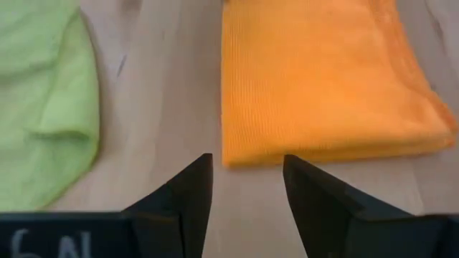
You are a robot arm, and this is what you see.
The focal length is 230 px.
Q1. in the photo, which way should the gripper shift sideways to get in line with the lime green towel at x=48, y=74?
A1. left

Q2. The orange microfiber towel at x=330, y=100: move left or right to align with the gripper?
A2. left

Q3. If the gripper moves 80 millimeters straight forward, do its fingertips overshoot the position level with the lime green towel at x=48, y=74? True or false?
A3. false

